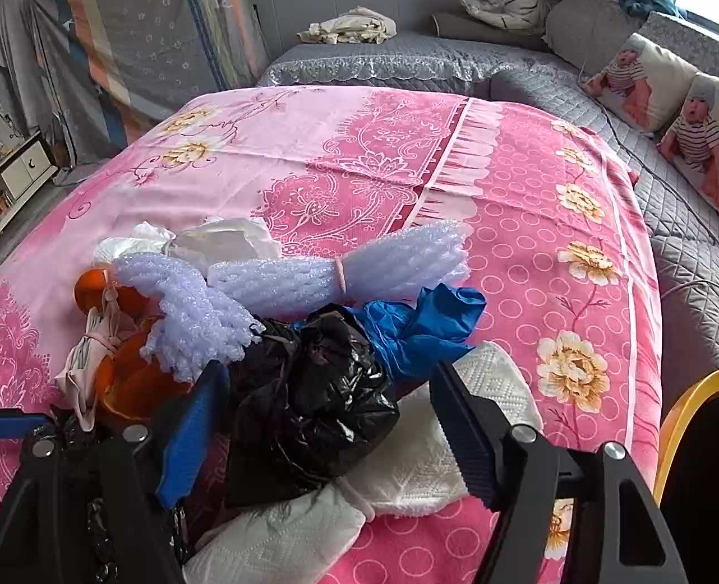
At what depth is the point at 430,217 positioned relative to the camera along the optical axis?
0.256 meters

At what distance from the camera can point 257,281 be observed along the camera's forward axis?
182 mm

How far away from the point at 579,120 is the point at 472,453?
984mm

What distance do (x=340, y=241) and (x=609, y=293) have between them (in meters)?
0.202

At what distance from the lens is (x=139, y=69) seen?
1.438m

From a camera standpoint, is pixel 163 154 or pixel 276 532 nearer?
pixel 276 532

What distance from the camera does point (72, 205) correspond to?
348mm

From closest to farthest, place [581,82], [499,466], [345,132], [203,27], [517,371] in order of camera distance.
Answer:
[499,466] < [517,371] < [345,132] < [581,82] < [203,27]

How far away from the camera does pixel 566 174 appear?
279 mm

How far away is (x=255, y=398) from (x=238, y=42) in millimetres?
1973

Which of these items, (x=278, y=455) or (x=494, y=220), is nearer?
(x=278, y=455)

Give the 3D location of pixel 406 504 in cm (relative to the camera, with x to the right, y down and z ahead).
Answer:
(1.8, 7.6, 10.6)

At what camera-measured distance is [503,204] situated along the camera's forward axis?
250 mm

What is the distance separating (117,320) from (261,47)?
6.646 ft

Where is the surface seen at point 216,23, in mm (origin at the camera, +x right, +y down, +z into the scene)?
(-729, -1423, 1293)

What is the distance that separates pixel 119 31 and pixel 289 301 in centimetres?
230.2

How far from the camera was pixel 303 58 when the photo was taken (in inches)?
47.65

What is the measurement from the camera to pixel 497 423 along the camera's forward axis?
79mm

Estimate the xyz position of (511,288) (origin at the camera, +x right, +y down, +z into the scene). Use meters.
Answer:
(0.096, -0.001, 0.203)

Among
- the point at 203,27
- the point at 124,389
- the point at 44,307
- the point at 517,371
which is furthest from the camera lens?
the point at 203,27

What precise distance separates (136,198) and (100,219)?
0.055 meters

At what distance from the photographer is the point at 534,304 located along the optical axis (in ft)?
0.634

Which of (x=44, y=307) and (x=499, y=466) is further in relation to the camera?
(x=44, y=307)
